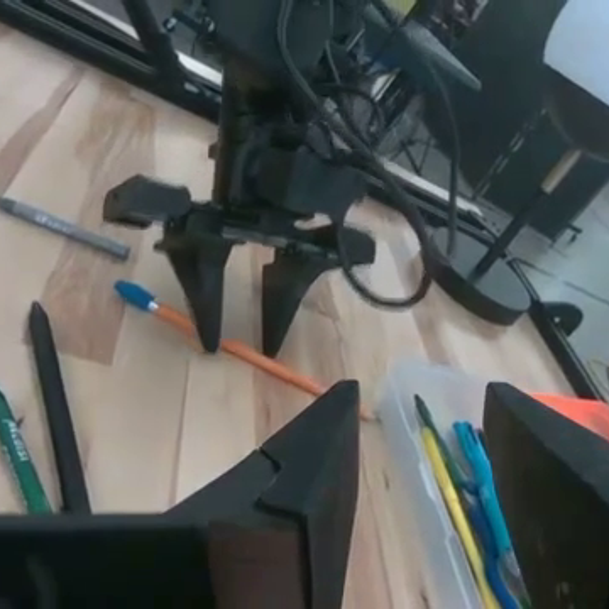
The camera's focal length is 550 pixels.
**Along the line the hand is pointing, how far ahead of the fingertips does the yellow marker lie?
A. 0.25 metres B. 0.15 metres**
B. 0.15 metres

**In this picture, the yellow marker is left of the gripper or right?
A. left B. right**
B. right

